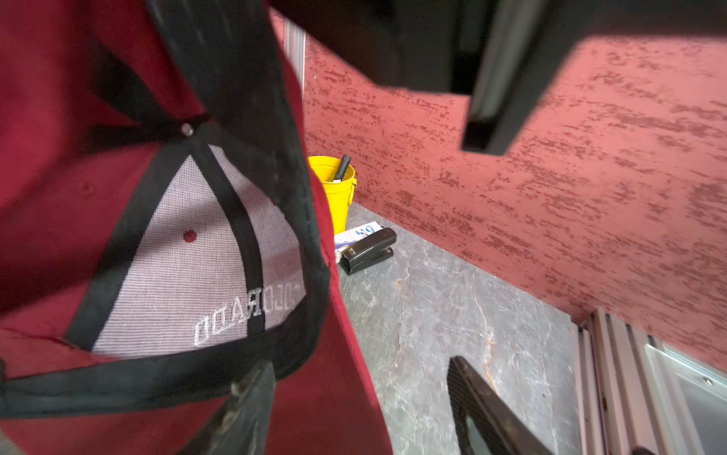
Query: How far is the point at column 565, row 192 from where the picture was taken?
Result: ~40.9 centimeters
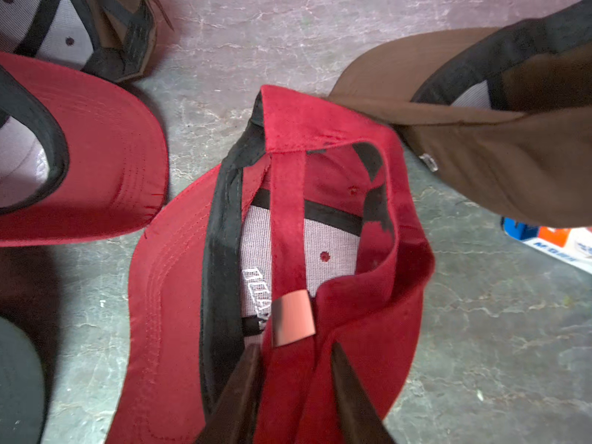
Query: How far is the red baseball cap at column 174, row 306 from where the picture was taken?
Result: ~18.2 centimeters
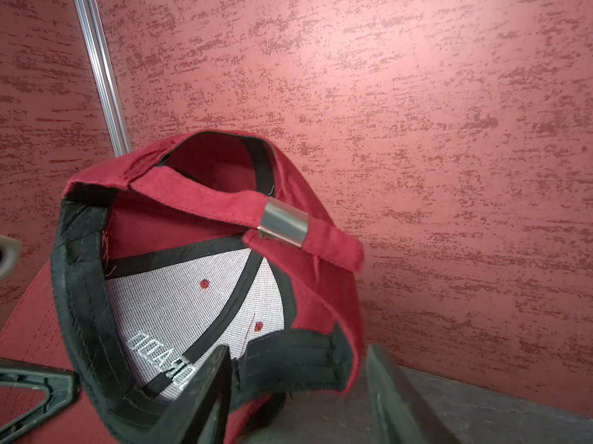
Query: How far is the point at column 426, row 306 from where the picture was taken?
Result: ~48.1 centimeters
